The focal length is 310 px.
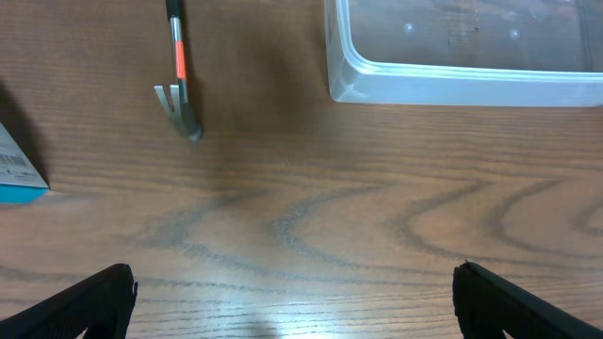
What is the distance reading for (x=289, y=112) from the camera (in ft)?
0.925

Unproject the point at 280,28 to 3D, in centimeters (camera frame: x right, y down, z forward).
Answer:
(-2.2, -13.5, 29.1)

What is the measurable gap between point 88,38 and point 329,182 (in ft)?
0.816

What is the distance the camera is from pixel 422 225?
0.286 m

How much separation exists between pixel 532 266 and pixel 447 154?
0.450 ft

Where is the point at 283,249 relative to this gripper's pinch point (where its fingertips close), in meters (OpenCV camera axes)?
(-0.017, 0.035, 0.171)

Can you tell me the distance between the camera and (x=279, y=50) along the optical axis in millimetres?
288

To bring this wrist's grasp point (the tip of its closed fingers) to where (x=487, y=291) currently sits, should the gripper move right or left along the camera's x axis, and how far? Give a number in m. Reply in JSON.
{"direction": "right", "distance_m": 0.046}

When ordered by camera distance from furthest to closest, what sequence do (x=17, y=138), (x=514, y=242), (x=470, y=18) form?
(x=470, y=18) > (x=514, y=242) > (x=17, y=138)

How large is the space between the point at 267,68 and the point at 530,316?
26.8cm

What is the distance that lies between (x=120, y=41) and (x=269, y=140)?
0.160 meters

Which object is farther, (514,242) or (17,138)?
(514,242)

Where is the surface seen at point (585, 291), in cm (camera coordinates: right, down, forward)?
(27.8, 12.0, 29.9)

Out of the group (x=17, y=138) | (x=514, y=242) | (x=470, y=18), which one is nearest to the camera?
(x=17, y=138)

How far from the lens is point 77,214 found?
24.9 centimetres

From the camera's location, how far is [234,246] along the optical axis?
10.30 inches

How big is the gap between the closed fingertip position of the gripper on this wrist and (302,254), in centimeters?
17.8

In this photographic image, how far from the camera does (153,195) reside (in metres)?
0.258

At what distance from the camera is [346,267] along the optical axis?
272 millimetres

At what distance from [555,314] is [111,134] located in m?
0.299

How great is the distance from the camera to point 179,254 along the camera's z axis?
25.5 cm

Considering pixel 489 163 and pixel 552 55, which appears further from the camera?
pixel 552 55

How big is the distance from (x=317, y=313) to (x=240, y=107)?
0.193 meters

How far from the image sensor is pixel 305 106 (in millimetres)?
285

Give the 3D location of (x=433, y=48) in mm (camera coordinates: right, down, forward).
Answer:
(132, -124, 310)

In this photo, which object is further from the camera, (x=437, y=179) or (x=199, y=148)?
(x=437, y=179)

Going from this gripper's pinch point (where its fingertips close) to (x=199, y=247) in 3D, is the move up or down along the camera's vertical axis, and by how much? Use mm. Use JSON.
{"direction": "down", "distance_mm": 31}
